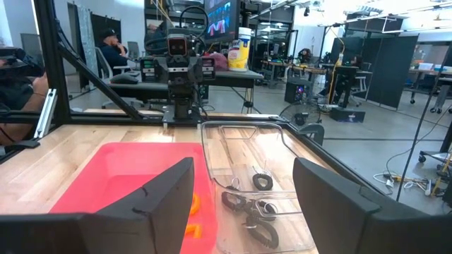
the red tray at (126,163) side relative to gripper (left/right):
Left
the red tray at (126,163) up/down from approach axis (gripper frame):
Down 6.5 inches
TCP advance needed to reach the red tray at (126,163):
11.6 inches
